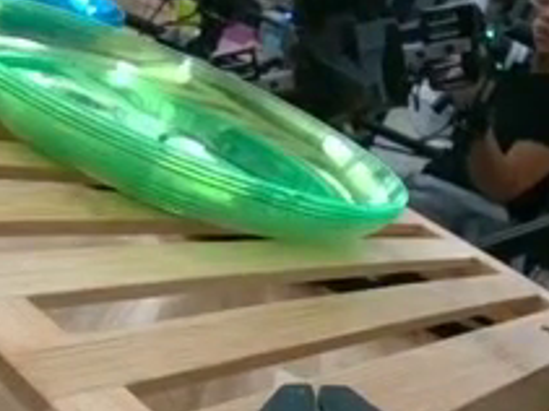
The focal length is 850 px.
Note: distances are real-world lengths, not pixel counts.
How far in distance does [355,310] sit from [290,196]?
37 millimetres

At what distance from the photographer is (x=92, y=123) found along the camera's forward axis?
0.209 meters

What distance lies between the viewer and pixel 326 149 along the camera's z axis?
307mm

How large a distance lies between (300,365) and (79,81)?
5.67 inches

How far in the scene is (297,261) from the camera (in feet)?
0.703

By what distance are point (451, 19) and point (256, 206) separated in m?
0.432

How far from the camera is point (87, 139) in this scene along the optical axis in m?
0.208

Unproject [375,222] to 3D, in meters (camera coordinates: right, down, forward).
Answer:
(0.029, 0.005, 0.244)

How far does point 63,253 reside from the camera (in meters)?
0.164

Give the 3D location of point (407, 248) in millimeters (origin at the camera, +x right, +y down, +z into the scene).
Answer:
(42, 14, 268)

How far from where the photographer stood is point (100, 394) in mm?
124

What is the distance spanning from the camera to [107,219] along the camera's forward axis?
19.1cm

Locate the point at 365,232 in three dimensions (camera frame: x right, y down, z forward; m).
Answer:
(0.026, 0.008, 0.244)

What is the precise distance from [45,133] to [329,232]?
7.9 centimetres

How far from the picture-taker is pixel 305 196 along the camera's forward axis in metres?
0.225

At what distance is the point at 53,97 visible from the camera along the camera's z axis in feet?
0.699
